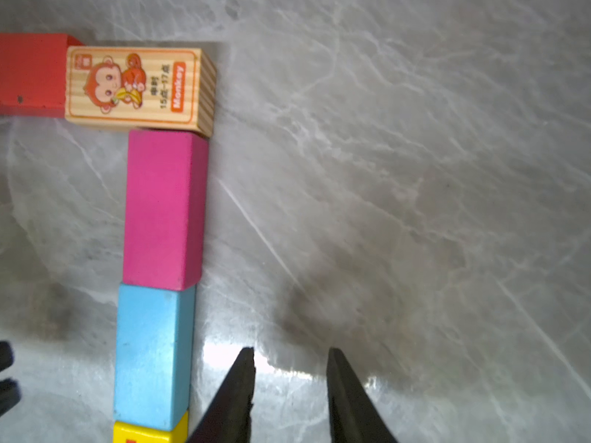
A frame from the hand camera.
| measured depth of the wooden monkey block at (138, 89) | 101 mm |
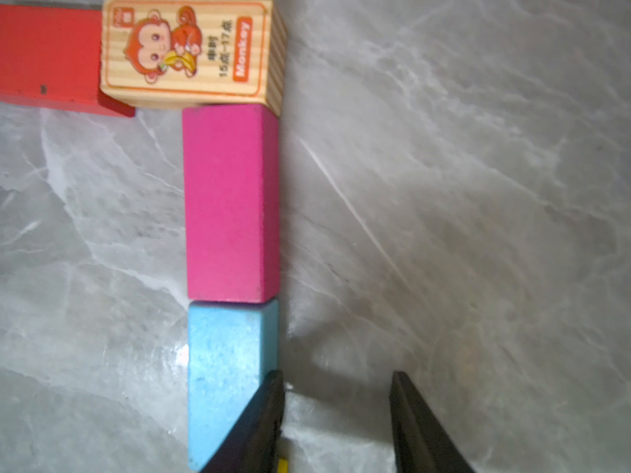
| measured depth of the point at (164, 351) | 117 mm |
